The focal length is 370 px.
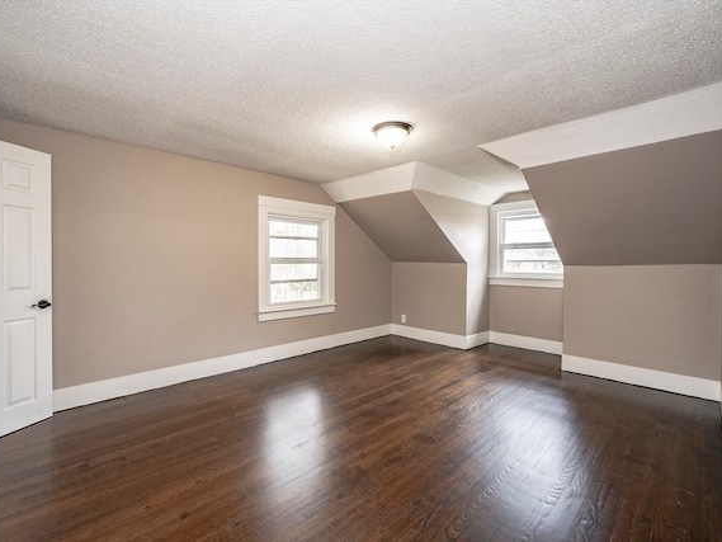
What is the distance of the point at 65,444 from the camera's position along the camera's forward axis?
97.0 inches

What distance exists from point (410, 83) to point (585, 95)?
123cm

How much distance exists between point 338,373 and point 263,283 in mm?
1401

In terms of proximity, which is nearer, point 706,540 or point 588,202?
point 706,540

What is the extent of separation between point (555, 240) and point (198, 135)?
3.76 meters

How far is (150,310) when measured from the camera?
3536 mm

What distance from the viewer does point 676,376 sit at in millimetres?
3643

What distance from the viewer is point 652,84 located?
2.37 meters

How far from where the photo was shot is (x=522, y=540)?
171cm

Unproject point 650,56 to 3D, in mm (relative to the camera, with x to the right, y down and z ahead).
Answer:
(1574, -1168, 2053)

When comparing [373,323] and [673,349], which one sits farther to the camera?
[373,323]

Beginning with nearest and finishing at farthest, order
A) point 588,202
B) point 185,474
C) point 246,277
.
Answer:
point 185,474 < point 588,202 < point 246,277

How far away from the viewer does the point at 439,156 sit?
3.86 meters

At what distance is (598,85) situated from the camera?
2387 millimetres

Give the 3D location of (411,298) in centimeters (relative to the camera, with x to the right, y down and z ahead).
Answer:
(81, 45, 596)

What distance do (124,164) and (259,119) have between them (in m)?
1.52

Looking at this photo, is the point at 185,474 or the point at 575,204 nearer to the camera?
the point at 185,474

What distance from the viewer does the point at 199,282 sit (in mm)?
3875

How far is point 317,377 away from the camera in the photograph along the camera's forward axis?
13.0ft

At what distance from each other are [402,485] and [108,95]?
311cm

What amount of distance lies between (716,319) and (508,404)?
6.90ft

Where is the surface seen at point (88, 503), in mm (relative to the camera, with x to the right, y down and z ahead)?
(-1441, 1226, 1885)

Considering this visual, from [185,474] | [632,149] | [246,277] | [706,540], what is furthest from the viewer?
[246,277]
